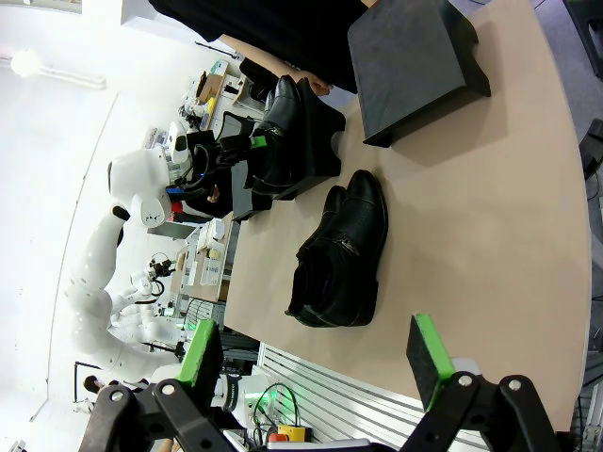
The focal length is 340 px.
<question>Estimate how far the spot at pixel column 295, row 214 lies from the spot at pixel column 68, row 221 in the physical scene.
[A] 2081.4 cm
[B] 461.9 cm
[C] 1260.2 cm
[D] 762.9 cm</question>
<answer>[B]</answer>
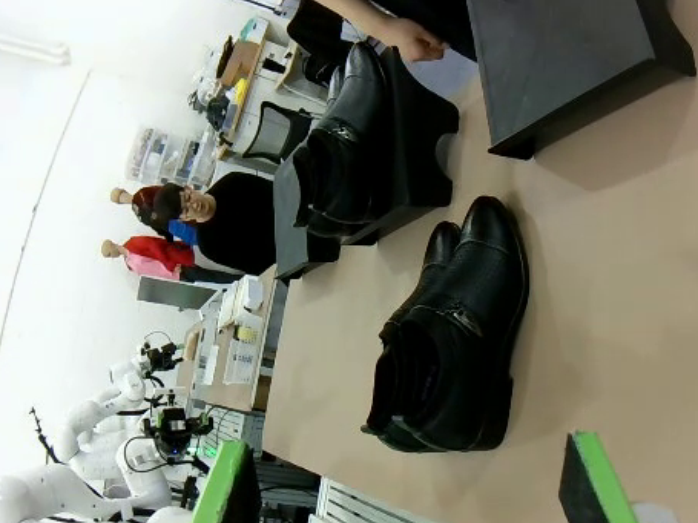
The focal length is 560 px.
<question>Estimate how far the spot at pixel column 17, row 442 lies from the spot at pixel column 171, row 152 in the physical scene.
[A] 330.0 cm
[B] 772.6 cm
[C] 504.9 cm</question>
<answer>[A]</answer>
